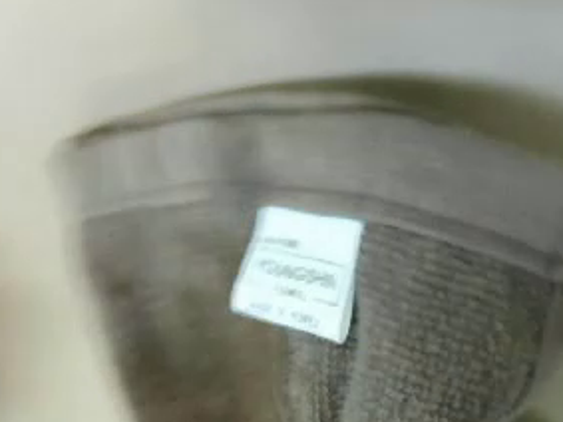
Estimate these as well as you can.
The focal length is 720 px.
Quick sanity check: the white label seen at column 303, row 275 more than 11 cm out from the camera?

yes

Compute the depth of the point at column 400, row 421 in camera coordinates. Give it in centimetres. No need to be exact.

12

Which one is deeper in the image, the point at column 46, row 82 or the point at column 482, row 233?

point at column 46, row 82

